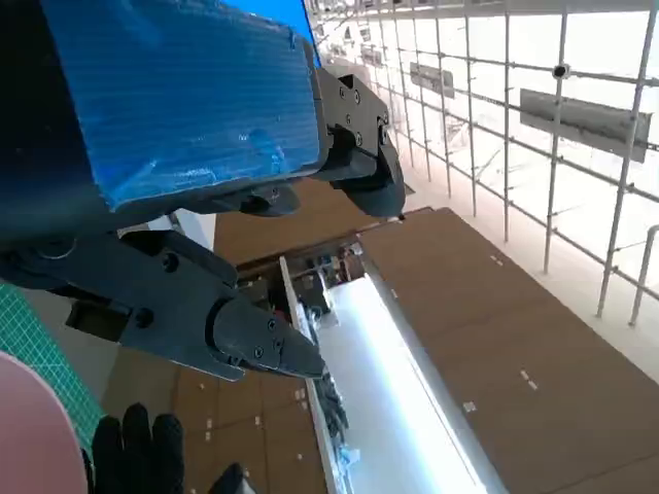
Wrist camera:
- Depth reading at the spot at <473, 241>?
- ~10 feet
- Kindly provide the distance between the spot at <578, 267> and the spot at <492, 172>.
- ~4 feet
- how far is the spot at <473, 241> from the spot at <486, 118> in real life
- ~4 feet
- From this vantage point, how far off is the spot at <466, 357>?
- ~7 feet
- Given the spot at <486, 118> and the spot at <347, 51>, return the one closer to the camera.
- the spot at <486, 118>
